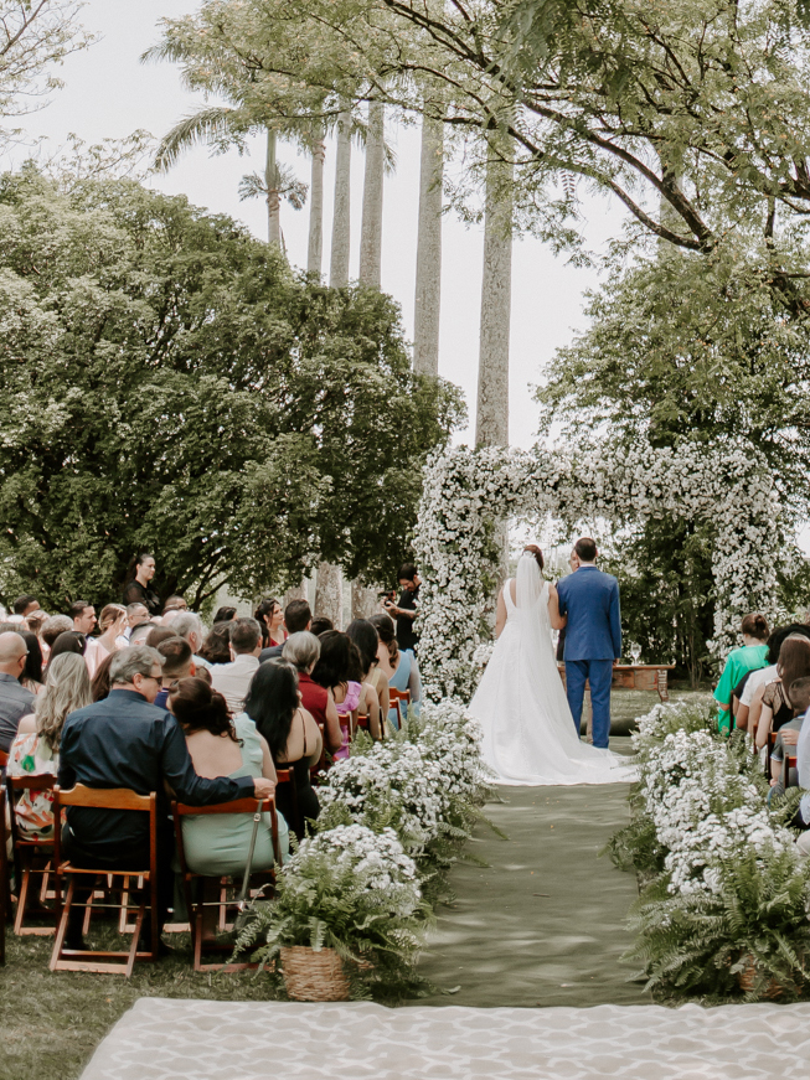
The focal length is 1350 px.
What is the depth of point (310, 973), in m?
5.938
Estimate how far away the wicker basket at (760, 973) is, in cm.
587.9
